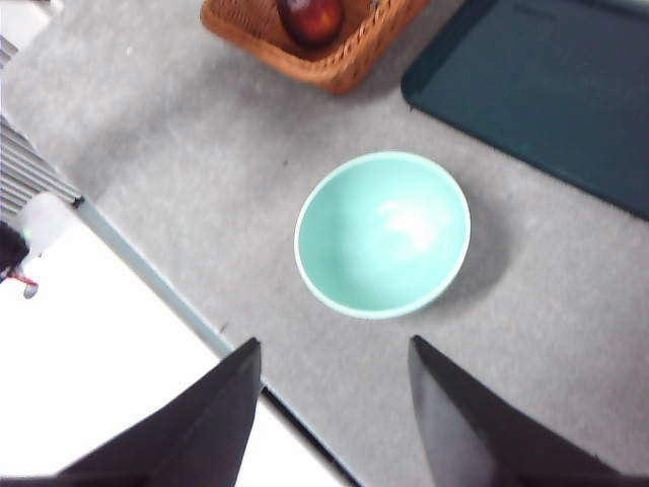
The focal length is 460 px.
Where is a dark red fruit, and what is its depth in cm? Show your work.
Position in the image: (312, 18)
Opposite edges: (282, 25), (342, 25)
Span in pixels = 342 - 282 = 60 px
Real span: about 5.7 cm
Distance from the camera = focal length * real span / span in pixels = 460 * 5.7 / 60 = 43.7 cm
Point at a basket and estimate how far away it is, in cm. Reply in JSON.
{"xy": [335, 56], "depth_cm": 36.8}
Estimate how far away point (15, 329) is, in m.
0.45
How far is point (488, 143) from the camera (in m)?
0.36
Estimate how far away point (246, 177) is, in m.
0.43
